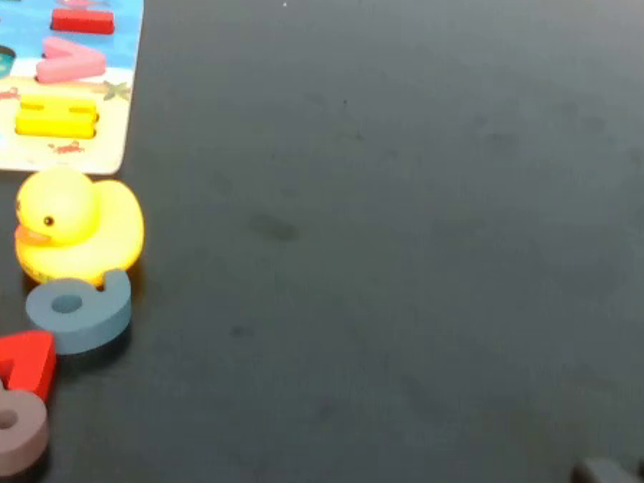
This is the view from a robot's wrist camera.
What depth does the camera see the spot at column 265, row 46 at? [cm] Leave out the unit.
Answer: 44.8
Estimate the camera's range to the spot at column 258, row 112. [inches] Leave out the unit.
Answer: 15.8
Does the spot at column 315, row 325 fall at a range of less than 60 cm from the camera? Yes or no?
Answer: yes
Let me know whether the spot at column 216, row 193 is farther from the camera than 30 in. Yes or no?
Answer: no
